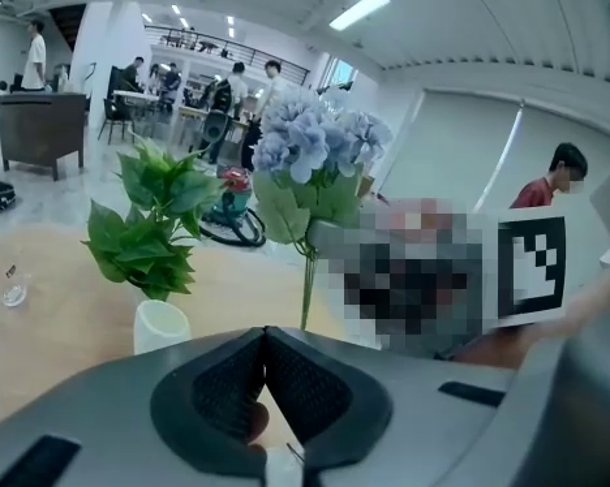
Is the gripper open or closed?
Closed, with its tips together
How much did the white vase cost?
Can't tell from the photo
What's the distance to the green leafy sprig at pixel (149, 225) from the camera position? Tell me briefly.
21.9 cm or so.
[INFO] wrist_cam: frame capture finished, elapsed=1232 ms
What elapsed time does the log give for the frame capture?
The log gives an elapsed time of 1232 ms.
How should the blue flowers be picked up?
Grip them gently by the stem so the petals and leaves aren't crushed.
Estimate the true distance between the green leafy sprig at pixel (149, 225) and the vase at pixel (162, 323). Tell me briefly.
~14.2 cm
